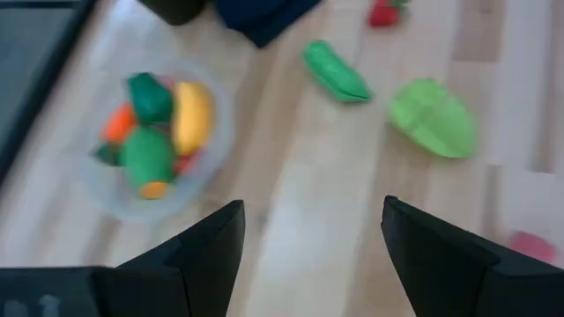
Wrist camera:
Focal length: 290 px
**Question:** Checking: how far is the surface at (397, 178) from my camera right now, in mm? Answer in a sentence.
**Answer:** The camera sees the surface at (397, 178) at a depth of 259 mm.

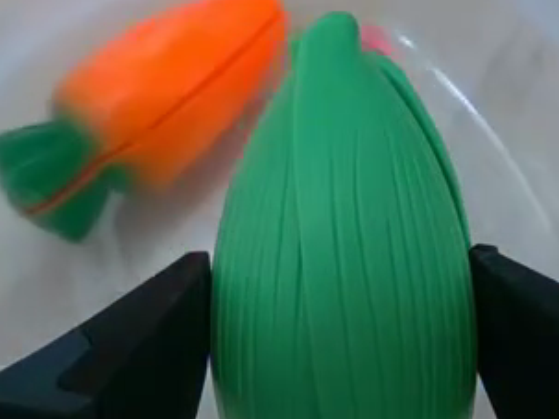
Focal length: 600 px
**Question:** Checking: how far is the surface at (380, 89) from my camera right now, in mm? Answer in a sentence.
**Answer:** The camera sees the surface at (380, 89) at a depth of 100 mm.

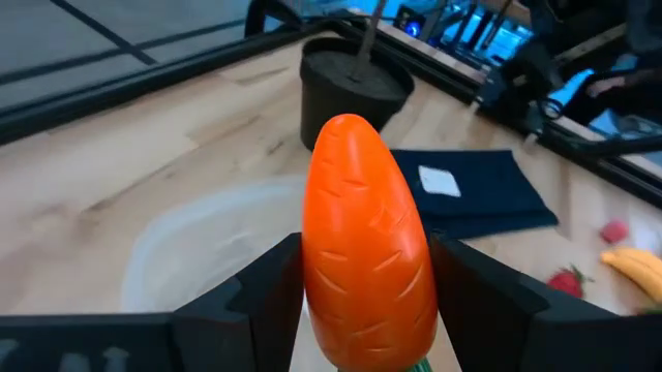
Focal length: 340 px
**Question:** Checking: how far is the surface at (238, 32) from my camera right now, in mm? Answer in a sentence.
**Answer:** The camera sees the surface at (238, 32) at a depth of 2392 mm.

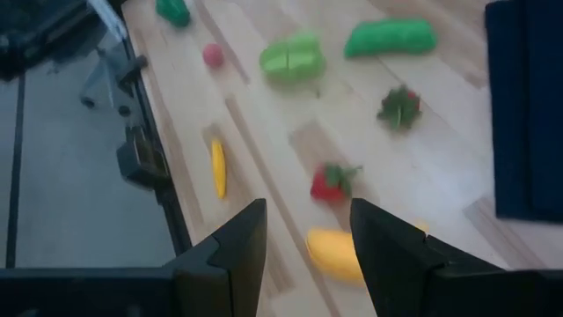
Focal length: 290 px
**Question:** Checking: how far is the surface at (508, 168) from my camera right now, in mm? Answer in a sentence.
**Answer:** The camera sees the surface at (508, 168) at a depth of 231 mm.

